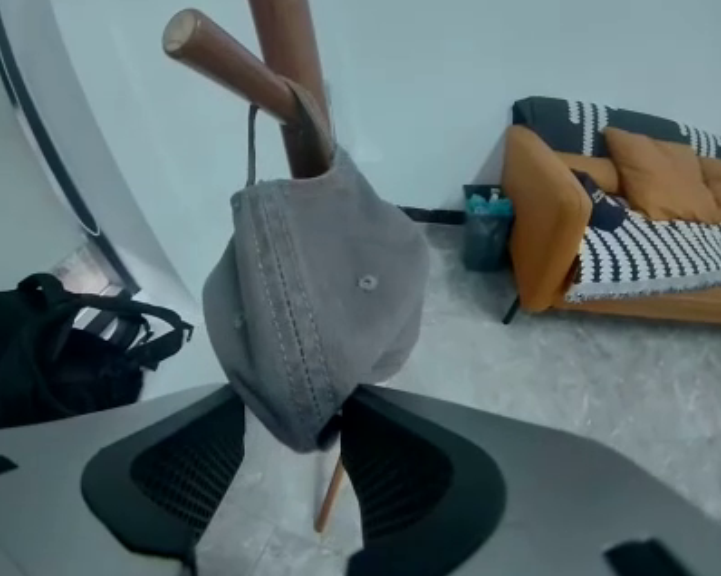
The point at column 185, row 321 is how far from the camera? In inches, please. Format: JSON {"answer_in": 26.1}
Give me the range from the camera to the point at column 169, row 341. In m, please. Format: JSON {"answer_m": 0.600}
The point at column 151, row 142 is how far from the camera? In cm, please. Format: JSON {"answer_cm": 36.1}
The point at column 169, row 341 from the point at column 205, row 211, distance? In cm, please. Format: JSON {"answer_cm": 35.8}
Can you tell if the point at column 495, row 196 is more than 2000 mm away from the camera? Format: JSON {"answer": false}
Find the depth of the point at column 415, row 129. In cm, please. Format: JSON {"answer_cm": 105.1}
